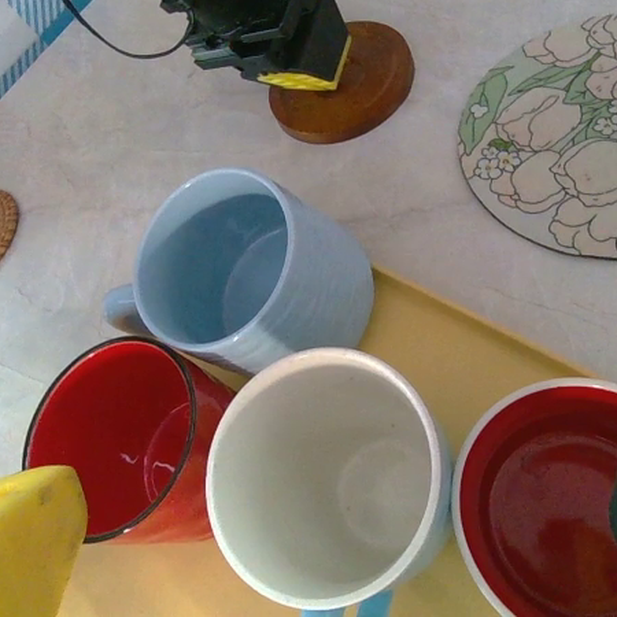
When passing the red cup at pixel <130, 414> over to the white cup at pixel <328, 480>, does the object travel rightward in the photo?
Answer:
yes
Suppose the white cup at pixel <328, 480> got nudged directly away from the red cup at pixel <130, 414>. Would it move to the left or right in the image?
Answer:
right
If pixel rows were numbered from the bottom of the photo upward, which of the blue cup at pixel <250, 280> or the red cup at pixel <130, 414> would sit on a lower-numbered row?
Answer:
the red cup
